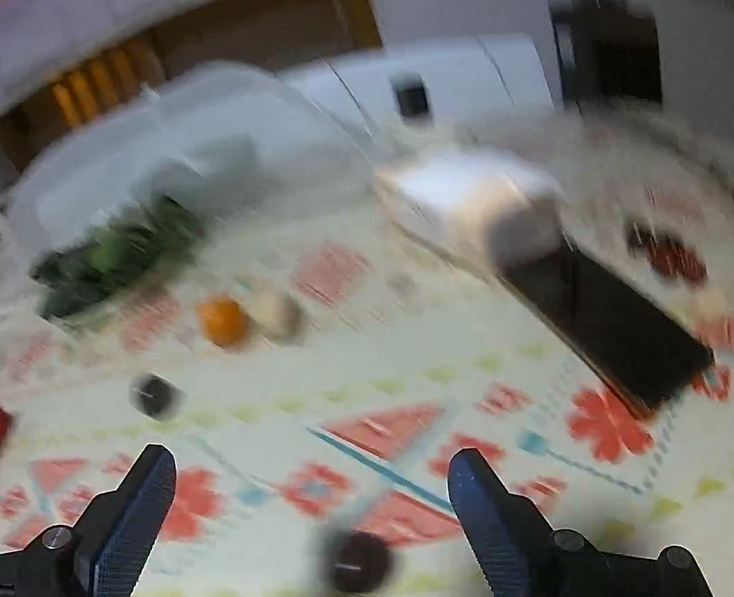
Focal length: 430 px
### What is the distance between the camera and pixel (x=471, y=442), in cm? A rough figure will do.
21

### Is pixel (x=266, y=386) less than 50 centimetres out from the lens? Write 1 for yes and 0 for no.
1

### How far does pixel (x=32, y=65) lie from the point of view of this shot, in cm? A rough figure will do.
103

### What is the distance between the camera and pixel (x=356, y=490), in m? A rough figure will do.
0.20

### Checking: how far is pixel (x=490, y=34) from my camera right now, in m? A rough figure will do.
1.26

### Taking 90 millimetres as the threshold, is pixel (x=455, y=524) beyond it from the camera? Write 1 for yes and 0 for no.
1

